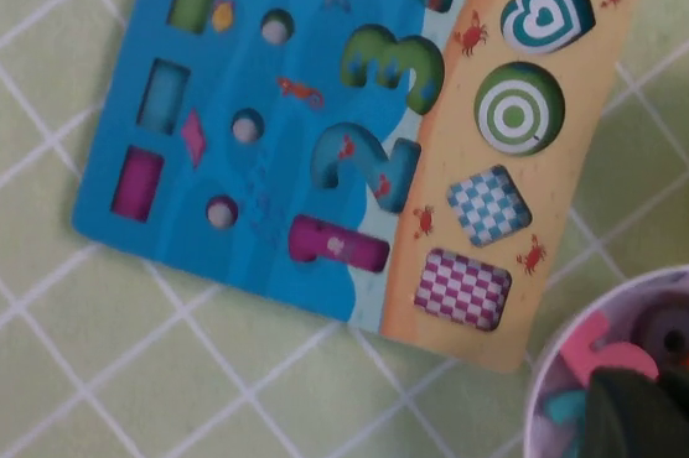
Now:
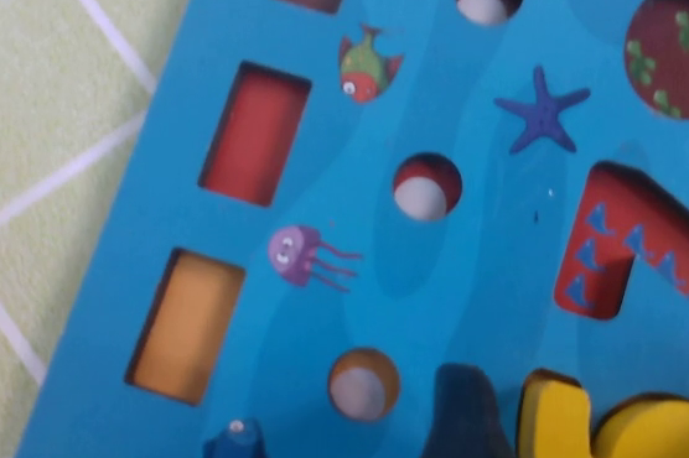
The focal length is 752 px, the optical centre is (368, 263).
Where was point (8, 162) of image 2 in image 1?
out of view
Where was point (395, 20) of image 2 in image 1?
out of view
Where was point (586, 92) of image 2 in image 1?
out of view
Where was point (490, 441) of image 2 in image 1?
on the gripper
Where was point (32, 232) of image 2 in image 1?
out of view
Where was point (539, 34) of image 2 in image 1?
out of view
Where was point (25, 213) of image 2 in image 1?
out of view
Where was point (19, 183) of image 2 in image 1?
out of view
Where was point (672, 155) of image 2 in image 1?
out of view
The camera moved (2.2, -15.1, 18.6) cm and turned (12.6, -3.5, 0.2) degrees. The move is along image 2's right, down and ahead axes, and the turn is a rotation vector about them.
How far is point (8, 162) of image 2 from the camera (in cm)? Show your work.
Match in image 1: out of view, so can't triangulate
Depth ≈ 15.3 cm
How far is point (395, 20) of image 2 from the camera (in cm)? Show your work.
Match in image 1: out of view, so can't triangulate
Depth ≈ 14.2 cm
